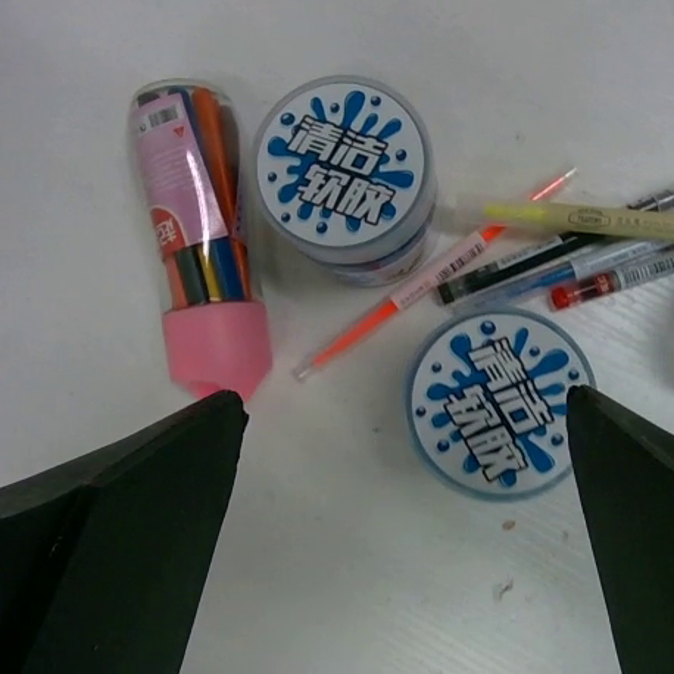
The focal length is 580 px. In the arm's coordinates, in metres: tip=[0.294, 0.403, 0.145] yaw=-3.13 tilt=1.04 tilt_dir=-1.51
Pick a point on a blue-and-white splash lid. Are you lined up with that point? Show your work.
Blue-and-white splash lid: pixel (490, 375)
Where the gripper would land if lowered vertically: (418, 404)
Error right in the picture: about 0.024 m
Error up in the picture: about 0.009 m
Picture right, in the arm's axes = (cos(yaw), sin(yaw)) = (cos(-3.13), sin(-3.13)) = (-1.000, -0.012)
Picture up, in the arm's axes = (-sin(yaw), cos(yaw)) = (0.012, -1.000)
Move = error right * picture right + error up * picture up = 0.024 * (-1.000, -0.012) + 0.009 * (0.012, -1.000) = (-0.024, -0.009) m
New position = tip + move = (0.294, 0.403) + (-0.024, -0.009) = (0.270, 0.394) m
Length of the move = sqrt((-0.024)^2 + (-0.009)^2) = 0.026 m
Lined up (within 0.02 m)? 0.026 >= 0.02, so no
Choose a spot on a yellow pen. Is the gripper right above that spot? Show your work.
Yellow pen: pixel (559, 217)
Where the gripper would land if lowered vertically: (418, 404)
Error right in the picture: about 0.056 m
Error up in the picture: about 0.078 m
Picture right, in the arm's axes = (cos(yaw), sin(yaw)) = (cos(-3.13), sin(-3.13)) = (-1.000, -0.012)
Picture up, in the arm's axes = (-sin(yaw), cos(yaw)) = (0.012, -1.000)
Move = error right * picture right + error up * picture up = 0.056 * (-1.000, -0.012) + 0.078 * (0.012, -1.000) = (-0.055, -0.079) m
New position = tip + move = (0.294, 0.403) + (-0.055, -0.079) = (0.239, 0.324) m
Length of the move = sqrt((-0.055)^2 + (-0.079)^2) = 0.096 m
Lined up (within 0.02 m)? 0.096 >= 0.02, so no
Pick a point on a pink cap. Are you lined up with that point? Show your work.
Pink cap: pixel (217, 342)
Where the gripper would land if lowered vertically: (418, 404)
Error right in the picture: about -0.082 m
Error up in the picture: about 0.026 m
Picture right, in the arm's axes = (cos(yaw), sin(yaw)) = (cos(-3.13), sin(-3.13)) = (-1.000, -0.012)
Picture up, in the arm's axes = (-sin(yaw), cos(yaw)) = (0.012, -1.000)
Move = error right * picture right + error up * picture up = -0.082 * (-1.000, -0.012) + 0.026 * (0.012, -1.000) = (0.082, -0.025) m
New position = tip + move = (0.294, 0.403) + (0.082, -0.025) = (0.376, 0.378) m
Length of the move = sqrt(0.082^2 + (-0.025)^2) = 0.086 m
Lined up (within 0.02 m)? 0.086 >= 0.02, so no
